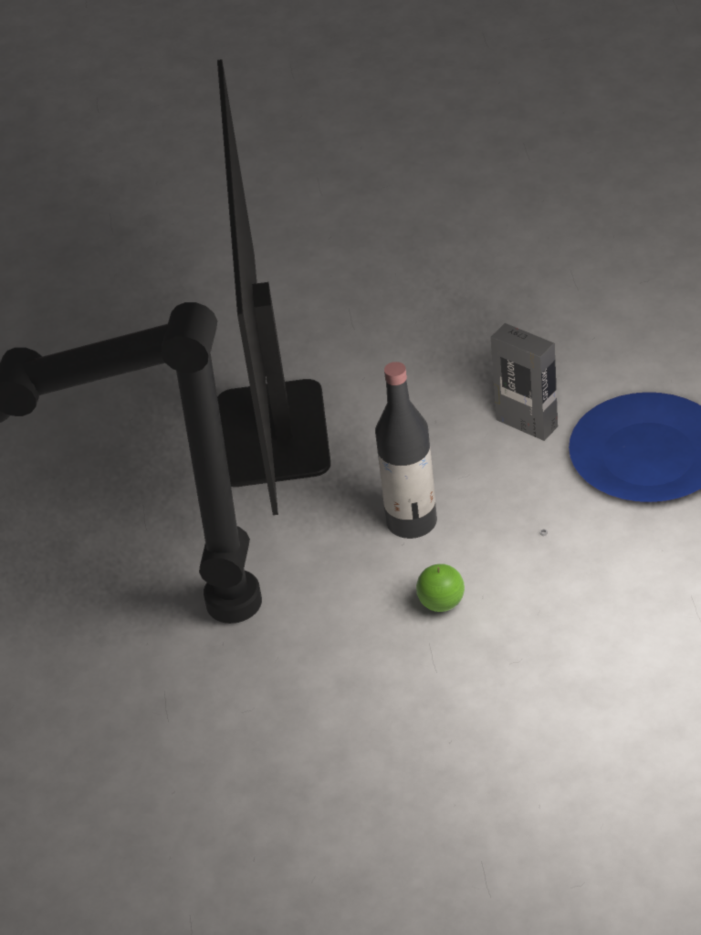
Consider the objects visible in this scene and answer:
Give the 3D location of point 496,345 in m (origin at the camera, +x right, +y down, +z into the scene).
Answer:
(0.218, -0.183, 3.125)

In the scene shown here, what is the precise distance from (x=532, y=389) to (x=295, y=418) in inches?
15.28

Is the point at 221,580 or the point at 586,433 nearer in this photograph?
the point at 221,580

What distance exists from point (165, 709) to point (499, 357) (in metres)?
0.74

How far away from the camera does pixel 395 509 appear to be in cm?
304.2

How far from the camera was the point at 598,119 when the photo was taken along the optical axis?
3783 mm

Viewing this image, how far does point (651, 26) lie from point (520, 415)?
3.748 ft

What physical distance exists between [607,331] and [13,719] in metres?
1.15

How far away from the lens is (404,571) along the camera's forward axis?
303.0 cm

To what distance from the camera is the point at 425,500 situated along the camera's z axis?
3.03 metres

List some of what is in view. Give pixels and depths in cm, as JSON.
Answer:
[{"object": "monitor", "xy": [263, 361], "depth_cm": 312.6}, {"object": "plate", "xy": [640, 446], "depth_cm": 316.1}]

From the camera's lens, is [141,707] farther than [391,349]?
No

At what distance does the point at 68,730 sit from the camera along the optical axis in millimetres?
2877

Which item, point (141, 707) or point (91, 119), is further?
point (91, 119)

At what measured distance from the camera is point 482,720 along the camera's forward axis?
2819 millimetres

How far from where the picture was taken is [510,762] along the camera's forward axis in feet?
9.07

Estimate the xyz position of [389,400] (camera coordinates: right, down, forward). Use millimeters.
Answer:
(54, -94, 2922)

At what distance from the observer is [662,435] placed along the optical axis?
10.415 feet
